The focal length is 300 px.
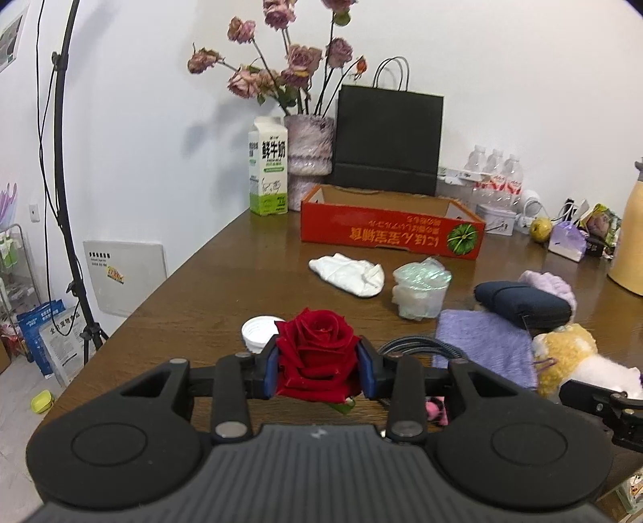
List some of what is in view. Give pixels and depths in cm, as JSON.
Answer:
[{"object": "open red cardboard box", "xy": [390, 229], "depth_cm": 49.2}, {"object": "wooden table", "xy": [209, 282], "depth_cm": 37.1}]

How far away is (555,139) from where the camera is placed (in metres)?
0.684

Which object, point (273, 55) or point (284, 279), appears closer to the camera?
point (284, 279)

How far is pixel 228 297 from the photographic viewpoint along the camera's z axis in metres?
0.340

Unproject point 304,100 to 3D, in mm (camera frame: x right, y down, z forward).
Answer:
(-35, -385, 613)

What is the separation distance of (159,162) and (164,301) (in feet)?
2.306

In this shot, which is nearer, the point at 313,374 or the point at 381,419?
the point at 313,374

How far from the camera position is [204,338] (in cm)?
26.5

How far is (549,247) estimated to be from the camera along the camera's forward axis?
1.969 feet

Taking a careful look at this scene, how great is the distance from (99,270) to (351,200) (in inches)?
40.04

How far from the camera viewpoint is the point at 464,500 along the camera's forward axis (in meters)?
0.036

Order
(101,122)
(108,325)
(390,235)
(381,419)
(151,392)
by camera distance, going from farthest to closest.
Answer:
(108,325) > (101,122) > (390,235) > (381,419) > (151,392)

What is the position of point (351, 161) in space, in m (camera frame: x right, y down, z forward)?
(0.076, -0.257, 0.687)

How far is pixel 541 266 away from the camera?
495 millimetres

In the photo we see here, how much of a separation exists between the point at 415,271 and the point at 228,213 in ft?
2.304

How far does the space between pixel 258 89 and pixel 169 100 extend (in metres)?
0.396

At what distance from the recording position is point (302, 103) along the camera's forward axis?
0.625 m

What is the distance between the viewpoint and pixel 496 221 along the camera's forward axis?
0.681 meters
